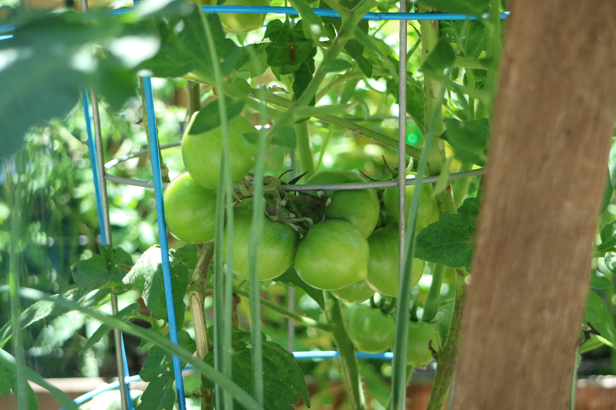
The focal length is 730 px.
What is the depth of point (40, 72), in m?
0.379
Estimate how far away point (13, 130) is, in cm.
38.0
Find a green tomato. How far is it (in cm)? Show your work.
Location: (268, 246)
Edges: (233, 221), (289, 267)
Apparent size = √((289 − 233)² + (267 − 221)²) = 72 px
Real size ≈ 6.5 cm
Depth = focal length × real size ÷ apparent size = 730 × 6.5 ÷ 72 = 65.9 cm
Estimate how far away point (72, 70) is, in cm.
38.0
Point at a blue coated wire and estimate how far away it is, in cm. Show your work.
Location: (93, 162)
Edges: (84, 87), (103, 243)
Apparent size = √((103 − 84)² + (243 − 87)²) = 157 px
Real size ≈ 19.1 cm
Depth = focal length × real size ÷ apparent size = 730 × 19.1 ÷ 157 = 88.8 cm
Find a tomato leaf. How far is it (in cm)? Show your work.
Location: (155, 285)
Edges: (140, 256), (183, 320)
Apparent size = √((183 − 140)² + (320 − 256)²) = 77 px
Real size ≈ 7.1 cm
Depth = focal length × real size ÷ apparent size = 730 × 7.1 ÷ 77 = 67.3 cm
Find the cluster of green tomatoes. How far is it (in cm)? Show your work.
Location: (306, 233)
Edges: (182, 158), (437, 333)
Apparent size = √((437 − 182)² + (333 − 158)²) = 309 px
Real size ≈ 28.5 cm
Depth = focal length × real size ÷ apparent size = 730 × 28.5 ÷ 309 = 67.3 cm
